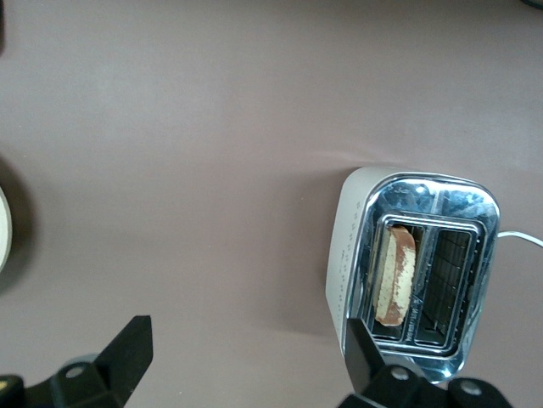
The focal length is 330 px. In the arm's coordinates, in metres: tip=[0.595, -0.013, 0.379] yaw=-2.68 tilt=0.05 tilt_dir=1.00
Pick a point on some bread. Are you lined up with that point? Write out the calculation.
Bread: at (395, 277)
Going straight down, the gripper lands at: (274, 209)
Gap right in the image: about 0.127 m
Gap up in the image: about -0.035 m
Image right, in the arm's axes = (cos(yaw), sin(yaw)) = (cos(-2.68), sin(-2.68)) = (-0.895, -0.445)
Image up, in the arm's axes = (-sin(yaw), cos(yaw)) = (0.445, -0.895)
Move = gap right * image right + gap up * image up = 0.127 * (-0.895, -0.445) + (-0.035) * (0.445, -0.895) = (-0.129, -0.025) m
New position = tip + move = (0.595, -0.013) + (-0.129, -0.025) = (0.466, -0.038) m
Length of the move = sqrt((-0.129)^2 + (-0.025)^2) = 0.131 m
Lined up (within 0.02 m)? 0.131 >= 0.02, so no
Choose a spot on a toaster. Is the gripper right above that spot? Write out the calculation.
Toaster: at (350, 255)
Going straight down, the gripper lands at: (274, 209)
Gap right in the image: about 0.094 m
Gap up in the image: about -0.030 m
Image right, in the arm's axes = (cos(yaw), sin(yaw)) = (cos(-2.68), sin(-2.68)) = (-0.895, -0.445)
Image up, in the arm's axes = (-sin(yaw), cos(yaw)) = (0.445, -0.895)
Move = gap right * image right + gap up * image up = 0.094 * (-0.895, -0.445) + (-0.030) * (0.445, -0.895) = (-0.097, -0.015) m
New position = tip + move = (0.595, -0.013) + (-0.097, -0.015) = (0.498, -0.028) m
Length of the move = sqrt((-0.097)^2 + (-0.015)^2) = 0.098 m
Lined up (within 0.02 m)? 0.098 >= 0.02, so no
